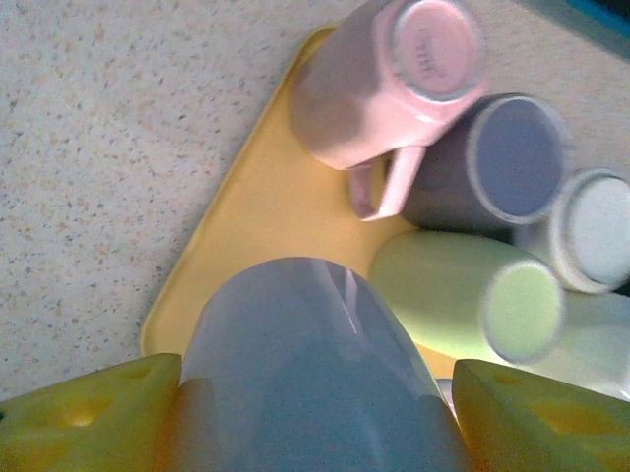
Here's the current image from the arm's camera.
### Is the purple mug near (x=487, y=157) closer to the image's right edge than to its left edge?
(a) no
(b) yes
(b)

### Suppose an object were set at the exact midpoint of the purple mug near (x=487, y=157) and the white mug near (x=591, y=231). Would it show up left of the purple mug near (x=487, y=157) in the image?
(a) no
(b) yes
(a)

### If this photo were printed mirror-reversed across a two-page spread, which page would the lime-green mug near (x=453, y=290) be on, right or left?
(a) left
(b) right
(a)

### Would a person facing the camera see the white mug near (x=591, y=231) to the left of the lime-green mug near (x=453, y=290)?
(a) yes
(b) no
(a)

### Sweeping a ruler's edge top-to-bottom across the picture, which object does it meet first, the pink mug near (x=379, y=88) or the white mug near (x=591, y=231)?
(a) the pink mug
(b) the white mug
(a)

